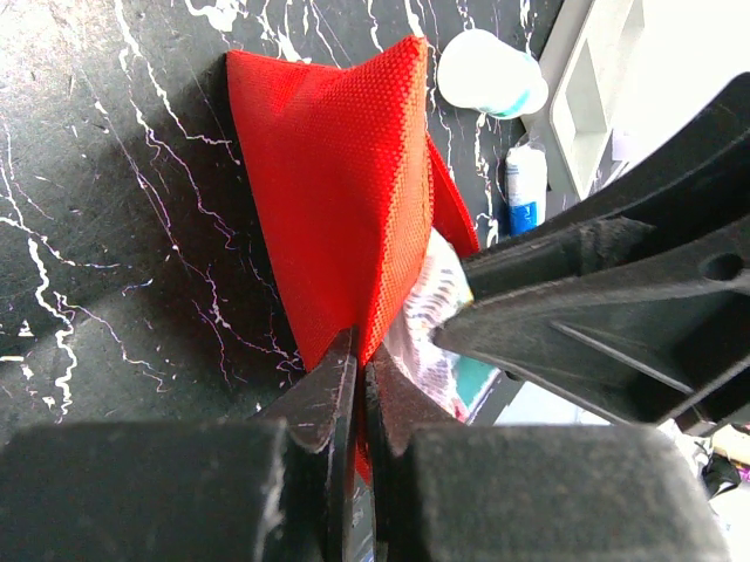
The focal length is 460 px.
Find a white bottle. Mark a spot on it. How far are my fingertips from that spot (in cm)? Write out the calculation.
Where the fingertips would meet: at (360, 342), depth ≈ 14.9 cm
White bottle: at (488, 76), depth ≈ 29.3 cm
Forward = object depth - fingertip depth = 29.3 - 14.9 = 14.4 cm
Right of the fingertips ≈ 8.0 cm
Down from the fingertips ≈ -15.2 cm
Straight-line distance = √(forward² + right² + down²) = √(14.4² + 8.0² + (-15.2)²) = 22.4 cm
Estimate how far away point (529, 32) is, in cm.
38.4
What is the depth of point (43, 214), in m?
0.16
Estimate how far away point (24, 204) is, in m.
0.15
